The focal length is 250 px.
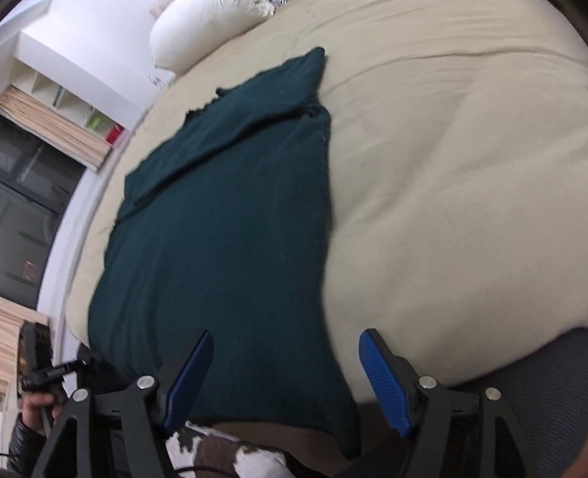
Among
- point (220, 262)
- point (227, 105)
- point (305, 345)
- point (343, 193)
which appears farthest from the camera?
point (227, 105)

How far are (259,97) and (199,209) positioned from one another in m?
0.17

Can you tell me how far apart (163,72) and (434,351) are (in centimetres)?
244.9

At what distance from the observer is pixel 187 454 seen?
0.19 meters

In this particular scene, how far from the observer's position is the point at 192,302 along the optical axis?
196 mm

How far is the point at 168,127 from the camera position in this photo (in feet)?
1.89

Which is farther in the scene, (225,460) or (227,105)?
(227,105)

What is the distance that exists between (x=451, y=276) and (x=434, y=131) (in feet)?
0.34

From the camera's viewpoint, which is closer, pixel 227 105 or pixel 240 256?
pixel 240 256

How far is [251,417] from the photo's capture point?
13.5 centimetres

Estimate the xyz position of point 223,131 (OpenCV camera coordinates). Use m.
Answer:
(-0.088, -0.138, 0.288)

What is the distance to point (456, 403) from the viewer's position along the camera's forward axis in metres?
0.06

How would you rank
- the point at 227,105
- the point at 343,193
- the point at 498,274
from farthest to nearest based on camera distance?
the point at 227,105
the point at 343,193
the point at 498,274

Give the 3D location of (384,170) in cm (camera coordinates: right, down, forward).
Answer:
(5.8, -4.5, 15.1)

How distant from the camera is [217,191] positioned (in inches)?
9.37

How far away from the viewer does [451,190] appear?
0.389 ft

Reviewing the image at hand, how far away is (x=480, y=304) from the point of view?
0.291 ft

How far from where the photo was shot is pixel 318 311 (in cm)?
13.5

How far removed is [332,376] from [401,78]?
250mm

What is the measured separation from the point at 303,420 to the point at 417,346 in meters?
0.08

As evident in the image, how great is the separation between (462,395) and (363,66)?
0.30 meters

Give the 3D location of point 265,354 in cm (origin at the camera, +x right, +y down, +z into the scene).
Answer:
(-1.7, 6.9, 13.8)

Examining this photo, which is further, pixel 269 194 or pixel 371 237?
pixel 269 194
